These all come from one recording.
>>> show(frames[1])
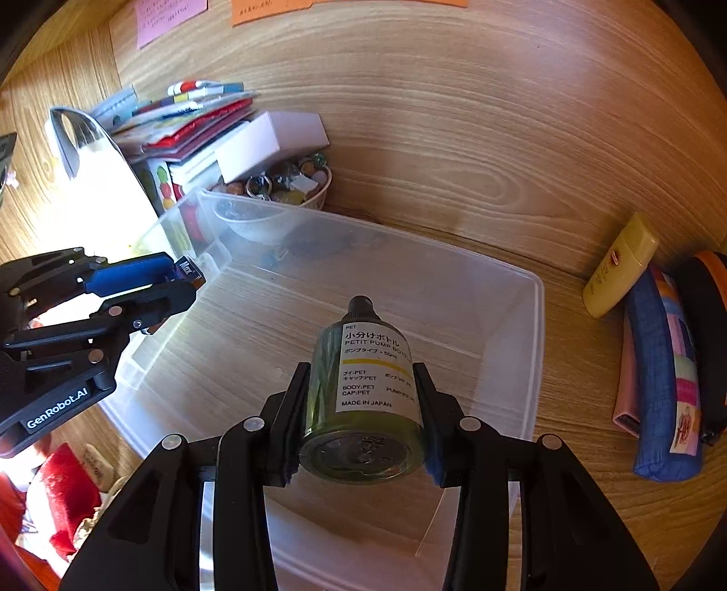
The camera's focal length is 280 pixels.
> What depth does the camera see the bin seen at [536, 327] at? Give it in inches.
4.2 inches
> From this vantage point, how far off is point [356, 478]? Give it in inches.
3.4 inches
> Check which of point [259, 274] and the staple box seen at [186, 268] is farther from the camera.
point [259, 274]
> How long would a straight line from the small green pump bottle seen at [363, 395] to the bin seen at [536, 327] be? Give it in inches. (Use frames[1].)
3.3 inches
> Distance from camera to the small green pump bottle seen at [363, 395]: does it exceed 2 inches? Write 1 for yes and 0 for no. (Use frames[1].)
1
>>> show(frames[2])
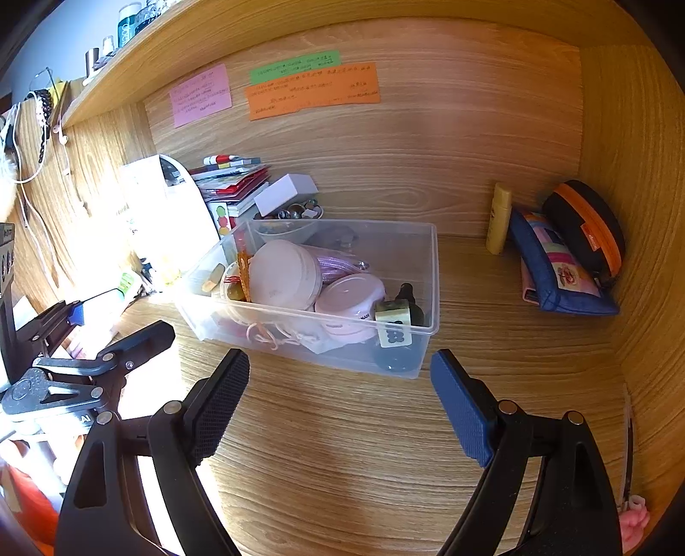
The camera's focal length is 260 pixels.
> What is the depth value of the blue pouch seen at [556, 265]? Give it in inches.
8.3 inches
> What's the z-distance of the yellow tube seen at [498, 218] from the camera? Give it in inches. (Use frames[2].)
12.0 inches
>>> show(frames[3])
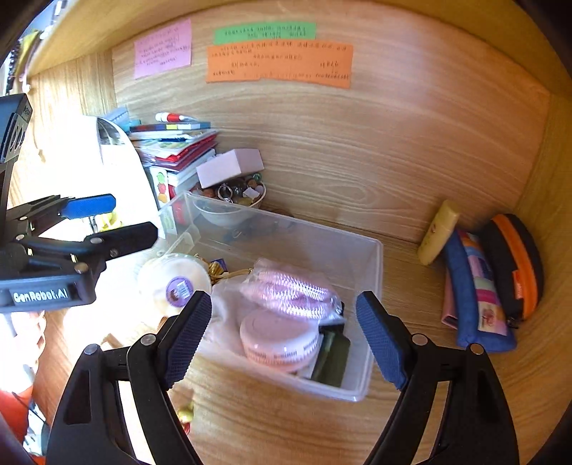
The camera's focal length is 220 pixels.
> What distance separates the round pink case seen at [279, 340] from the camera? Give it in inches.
5.7 inches
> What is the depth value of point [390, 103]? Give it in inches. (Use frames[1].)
7.2 inches
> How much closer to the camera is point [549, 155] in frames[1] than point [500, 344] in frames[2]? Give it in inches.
2.7 inches
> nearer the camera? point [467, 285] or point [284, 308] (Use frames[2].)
point [284, 308]
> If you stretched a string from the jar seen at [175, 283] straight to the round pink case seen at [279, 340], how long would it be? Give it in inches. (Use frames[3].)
4.1 inches
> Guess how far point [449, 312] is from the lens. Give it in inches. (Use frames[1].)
6.8 inches
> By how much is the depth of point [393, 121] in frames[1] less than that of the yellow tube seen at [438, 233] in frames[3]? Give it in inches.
2.1 inches
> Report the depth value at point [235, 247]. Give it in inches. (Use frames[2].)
13.0 inches
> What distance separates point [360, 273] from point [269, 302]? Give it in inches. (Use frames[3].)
5.4 inches
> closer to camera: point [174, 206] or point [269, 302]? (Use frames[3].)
point [269, 302]
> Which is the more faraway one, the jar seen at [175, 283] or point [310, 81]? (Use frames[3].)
point [310, 81]
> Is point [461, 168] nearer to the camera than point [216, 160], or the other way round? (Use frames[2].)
point [461, 168]
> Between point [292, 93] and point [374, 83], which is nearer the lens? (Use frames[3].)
point [374, 83]
